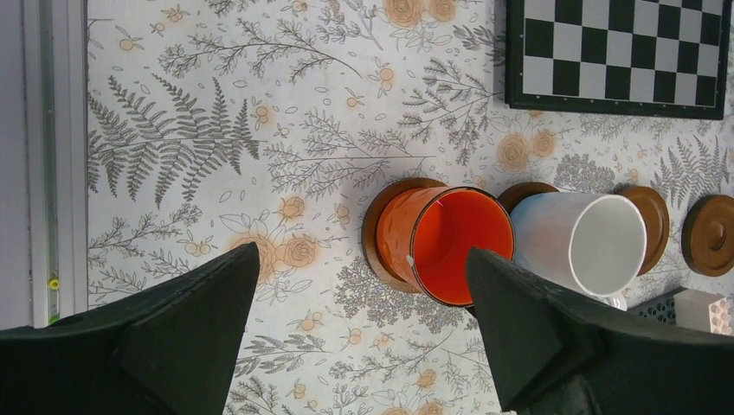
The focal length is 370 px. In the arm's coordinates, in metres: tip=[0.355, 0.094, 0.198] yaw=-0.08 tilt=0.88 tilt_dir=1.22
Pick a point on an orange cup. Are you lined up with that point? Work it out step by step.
Orange cup: at (439, 220)
Going straight down, the gripper lands at: (301, 226)
Offset right in the image: about 0.127 m
Offset up in the image: about 0.003 m
Image right, in the arm's axes = (cos(yaw), sin(yaw)) = (cos(-0.08), sin(-0.08)) = (0.997, -0.080)
Image up, in the arm's axes = (-sin(yaw), cos(yaw)) = (0.080, 0.997)
Move = offset right * image right + offset up * image up = 0.127 * (0.997, -0.080) + 0.003 * (0.080, 0.997) = (0.127, -0.007) m
New position = tip + move = (0.355, 0.094) + (0.127, -0.007) = (0.482, 0.087) m
Distance to move = sqrt(0.127^2 + (-0.007)^2) = 0.127 m
Lined up (within 0.02 m)? 0.127 >= 0.02, so no
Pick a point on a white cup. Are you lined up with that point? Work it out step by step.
White cup: at (551, 220)
Going straight down, the gripper lands at: (301, 226)
Offset right in the image: about 0.204 m
Offset up in the image: about 0.005 m
Image right, in the arm's axes = (cos(yaw), sin(yaw)) = (cos(-0.08), sin(-0.08)) = (0.997, -0.080)
Image up, in the arm's axes = (-sin(yaw), cos(yaw)) = (0.080, 0.997)
Move = offset right * image right + offset up * image up = 0.204 * (0.997, -0.080) + 0.005 * (0.080, 0.997) = (0.204, -0.011) m
New position = tip + move = (0.355, 0.094) + (0.204, -0.011) = (0.559, 0.083) m
Distance to move = sqrt(0.204^2 + (-0.011)^2) = 0.204 m
Lined up (within 0.02 m)? 0.204 >= 0.02, so no
